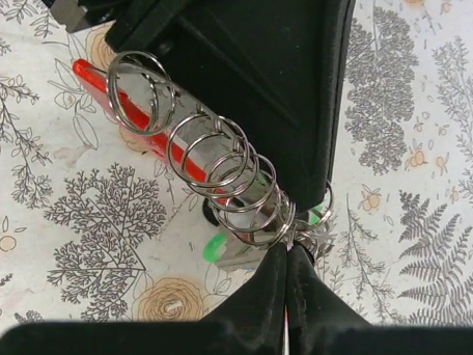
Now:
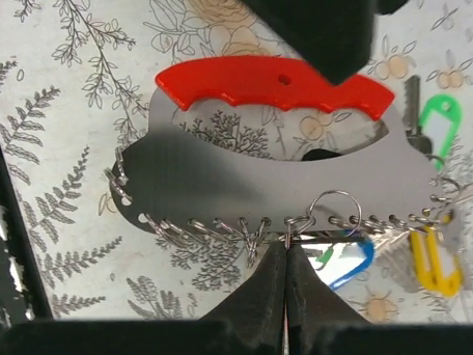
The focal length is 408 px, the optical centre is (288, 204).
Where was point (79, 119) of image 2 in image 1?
out of view
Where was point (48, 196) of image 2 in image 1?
out of view
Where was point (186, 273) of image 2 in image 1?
[75, 307]
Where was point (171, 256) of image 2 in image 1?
[62, 292]
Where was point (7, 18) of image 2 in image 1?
out of view
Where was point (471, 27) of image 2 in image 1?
hidden
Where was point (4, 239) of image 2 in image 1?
out of view
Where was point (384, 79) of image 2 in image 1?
hidden
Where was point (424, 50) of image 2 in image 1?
hidden
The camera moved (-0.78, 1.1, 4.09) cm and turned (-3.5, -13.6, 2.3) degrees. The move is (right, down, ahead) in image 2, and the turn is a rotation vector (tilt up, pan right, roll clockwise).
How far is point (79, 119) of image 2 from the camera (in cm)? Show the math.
Match in image 1: out of view, so can't triangulate
Depth by eye ≈ 17.9 cm
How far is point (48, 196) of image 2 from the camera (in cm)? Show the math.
Match in image 1: out of view, so can't triangulate
Depth by eye ≈ 17.7 cm
